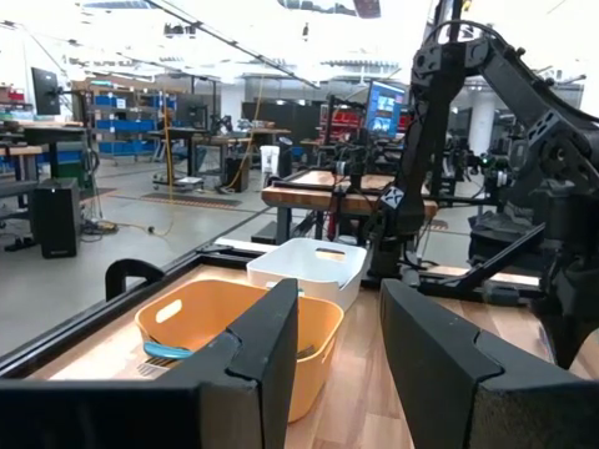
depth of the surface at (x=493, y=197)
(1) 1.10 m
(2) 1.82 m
2

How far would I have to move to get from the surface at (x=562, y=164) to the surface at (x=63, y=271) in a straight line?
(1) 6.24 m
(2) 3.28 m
2

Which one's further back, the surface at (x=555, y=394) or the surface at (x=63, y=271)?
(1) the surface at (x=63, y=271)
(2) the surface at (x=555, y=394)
1

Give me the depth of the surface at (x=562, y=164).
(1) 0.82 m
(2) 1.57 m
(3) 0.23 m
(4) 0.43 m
4

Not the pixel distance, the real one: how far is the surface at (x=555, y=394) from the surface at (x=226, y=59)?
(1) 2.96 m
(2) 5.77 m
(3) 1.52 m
2

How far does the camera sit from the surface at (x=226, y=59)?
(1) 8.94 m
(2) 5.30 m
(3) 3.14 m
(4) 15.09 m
2

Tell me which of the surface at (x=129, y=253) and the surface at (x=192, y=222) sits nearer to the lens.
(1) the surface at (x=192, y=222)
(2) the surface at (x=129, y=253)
2

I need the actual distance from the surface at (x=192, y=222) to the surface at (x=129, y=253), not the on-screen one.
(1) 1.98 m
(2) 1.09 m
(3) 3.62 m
2

